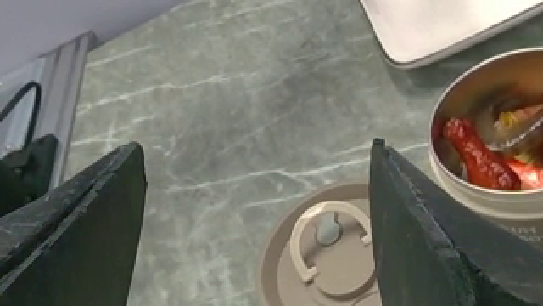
**Question:** If the image were rotated 180 degrees, which side of the food at pixel (x=486, y=167) would the lid at pixel (x=316, y=274) be on, left or right? Return JSON.
**Answer:** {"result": "right"}

**Question:** Which side of the food at pixel (x=486, y=167) needs a block so the lid at pixel (x=316, y=274) can't slide sideways into it, right or left, from the camera's view? Return JSON.
**Answer:** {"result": "left"}

**Question:** Does a band rising from the image's bottom edge touch the food at pixel (x=486, y=167) before it touches the lid at pixel (x=316, y=274)? Return JSON.
**Answer:** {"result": "no"}

